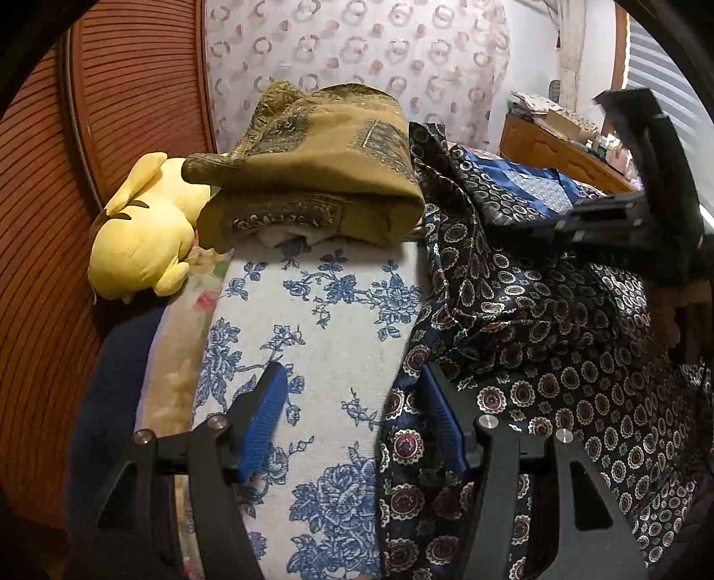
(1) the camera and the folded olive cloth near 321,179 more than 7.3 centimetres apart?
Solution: Yes.
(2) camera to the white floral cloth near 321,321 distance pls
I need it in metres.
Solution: 0.147 metres.
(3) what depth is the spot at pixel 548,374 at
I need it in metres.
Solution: 0.119 metres.
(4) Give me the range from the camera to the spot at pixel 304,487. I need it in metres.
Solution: 0.091 metres.
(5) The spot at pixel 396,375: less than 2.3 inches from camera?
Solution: No.
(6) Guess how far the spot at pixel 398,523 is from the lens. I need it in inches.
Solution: 3.1 inches.
